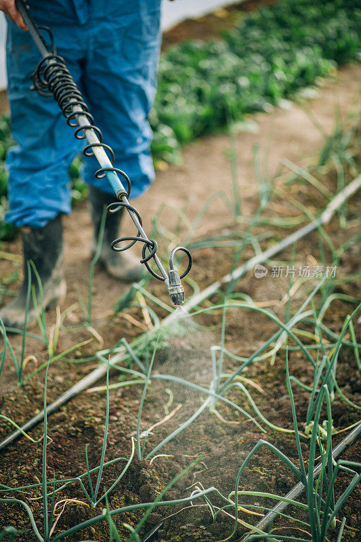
What size is the spray nozzle at pixel (176, 278) along its longest edge? A rough figure will do. Reply in plain English.
Answer: I'd guess 0.1 m.
Quick one: the spray nozzle at pixel (176, 278) or the rubber boot at pixel (111, 233), which is farther out from the camera? Reply in plain English.
Answer: the rubber boot
check: width of the spray nozzle at pixel (176, 278) < 0.06 m? Answer yes or no.
Answer: yes
